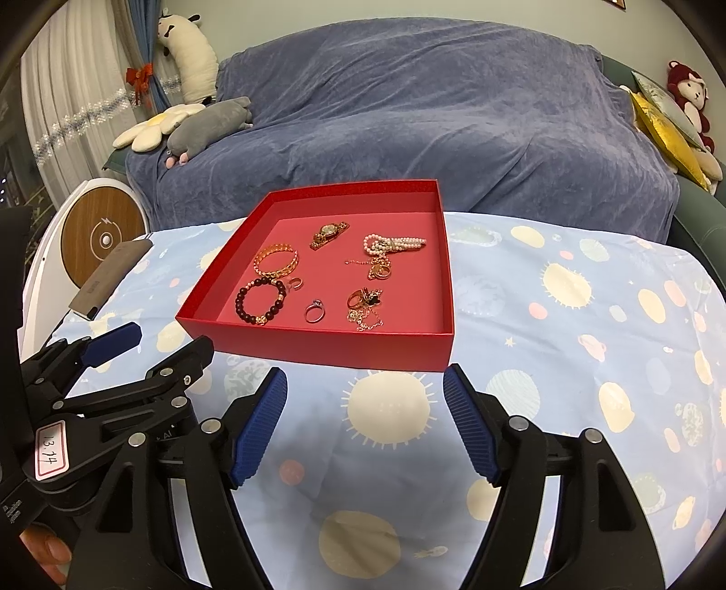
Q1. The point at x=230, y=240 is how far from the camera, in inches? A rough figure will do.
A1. 12

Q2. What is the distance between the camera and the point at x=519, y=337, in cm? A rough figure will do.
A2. 21

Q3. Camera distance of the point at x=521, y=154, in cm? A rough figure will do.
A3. 61

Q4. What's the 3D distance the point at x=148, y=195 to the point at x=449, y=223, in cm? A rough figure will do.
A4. 125

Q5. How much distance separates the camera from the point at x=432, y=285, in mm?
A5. 269

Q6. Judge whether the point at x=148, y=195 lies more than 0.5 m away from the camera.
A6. yes

